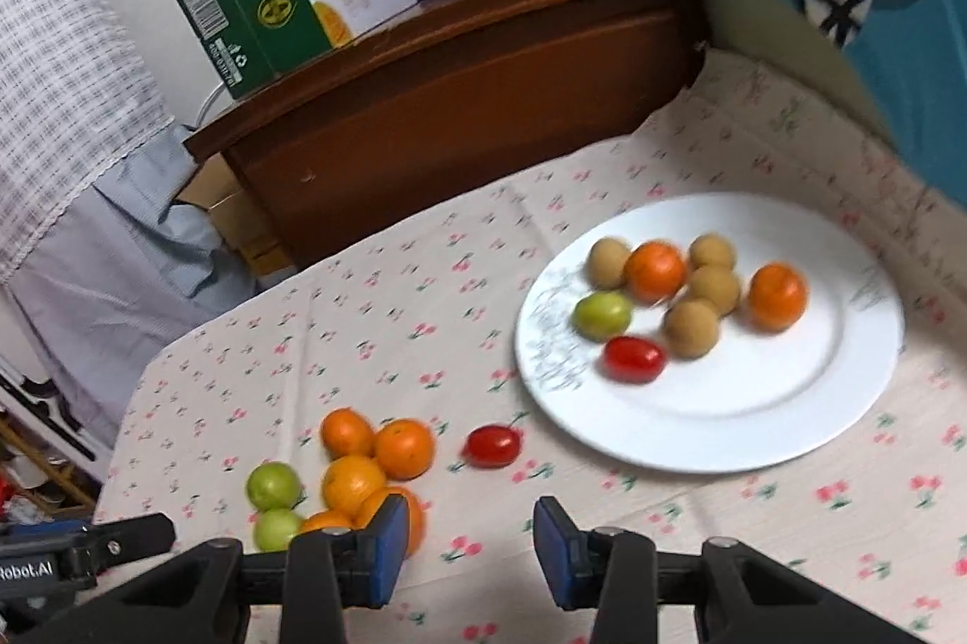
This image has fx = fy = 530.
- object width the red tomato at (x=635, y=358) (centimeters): 2.1
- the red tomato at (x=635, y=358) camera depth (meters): 0.232
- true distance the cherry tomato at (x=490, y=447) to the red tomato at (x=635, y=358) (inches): 3.0
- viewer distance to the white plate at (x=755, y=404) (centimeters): 20.6
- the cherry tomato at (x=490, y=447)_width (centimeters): 2.8
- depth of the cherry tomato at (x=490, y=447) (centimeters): 23.9
